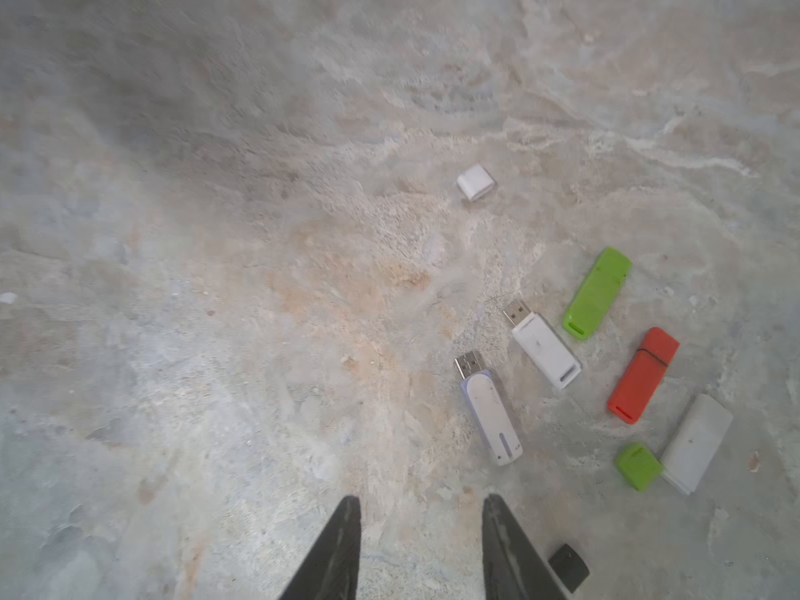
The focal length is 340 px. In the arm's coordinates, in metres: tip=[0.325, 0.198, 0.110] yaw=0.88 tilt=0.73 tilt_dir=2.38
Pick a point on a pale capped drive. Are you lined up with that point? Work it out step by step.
Pale capped drive: at (696, 441)
Going straight down, the gripper lands at: (411, 462)
Offset right in the image ~ 0.169 m
Offset up in the image ~ 0.011 m
Image right, in the arm's axes = (cos(yaw), sin(yaw)) = (cos(0.88), sin(0.88)) = (0.637, 0.771)
Image up, in the arm's axes = (-sin(yaw), cos(yaw)) = (-0.771, 0.637)
Move = offset right * image right + offset up * image up = 0.169 * (0.637, 0.771) + 0.011 * (-0.771, 0.637) = (0.099, 0.137) m
New position = tip + move = (0.325, 0.198) + (0.099, 0.137) = (0.424, 0.335) m
Distance to move = sqrt(0.099**2 + 0.137**2) = 0.169 m
Lined up (within 0.02 m)? 0.169 >= 0.02, so no
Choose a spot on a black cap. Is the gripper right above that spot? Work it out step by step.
Black cap: at (567, 567)
Going straight down, the gripper lands at: (411, 462)
Offset right in the image ~ 0.085 m
Offset up in the image ~ -0.049 m
Image right, in the arm's axes = (cos(yaw), sin(yaw)) = (cos(0.88), sin(0.88)) = (0.637, 0.771)
Image up, in the arm's axes = (-sin(yaw), cos(yaw)) = (-0.771, 0.637)
Move = offset right * image right + offset up * image up = 0.085 * (0.637, 0.771) + (-0.049) * (-0.771, 0.637) = (0.092, 0.034) m
New position = tip + move = (0.325, 0.198) + (0.092, 0.034) = (0.417, 0.232) m
Distance to move = sqrt(0.092**2 + 0.034**2) = 0.098 m
Lined up (within 0.02 m)? 0.098 >= 0.02, so no
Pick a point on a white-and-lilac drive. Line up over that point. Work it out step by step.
White-and-lilac drive: at (490, 415)
Going straight down, the gripper lands at: (411, 462)
Offset right in the image ~ 0.044 m
Offset up in the image ~ 0.024 m
Image right, in the arm's axes = (cos(yaw), sin(yaw)) = (cos(0.88), sin(0.88)) = (0.637, 0.771)
Image up, in the arm's axes = (-sin(yaw), cos(yaw)) = (-0.771, 0.637)
Move = offset right * image right + offset up * image up = 0.044 * (0.637, 0.771) + 0.024 * (-0.771, 0.637) = (0.010, 0.049) m
New position = tip + move = (0.325, 0.198) + (0.010, 0.049) = (0.335, 0.247) m
Distance to move = sqrt(0.010**2 + 0.049**2) = 0.050 m
Lined up already (within 0.02 m)? 0.050 >= 0.02, so no
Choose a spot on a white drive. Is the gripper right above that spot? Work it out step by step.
White drive: at (543, 348)
Going straight down, the gripper lands at: (411, 462)
Offset right in the image ~ 0.077 m
Offset up in the image ~ 0.060 m
Image right, in the arm's axes = (cos(yaw), sin(yaw)) = (cos(0.88), sin(0.88)) = (0.637, 0.771)
Image up, in the arm's axes = (-sin(yaw), cos(yaw)) = (-0.771, 0.637)
Move = offset right * image right + offset up * image up = 0.077 * (0.637, 0.771) + 0.060 * (-0.771, 0.637) = (0.003, 0.098) m
New position = tip + move = (0.325, 0.198) + (0.003, 0.098) = (0.328, 0.296) m
Distance to move = sqrt(0.003**2 + 0.098**2) = 0.098 m
Lined up (within 0.02 m)? 0.098 >= 0.02, so no
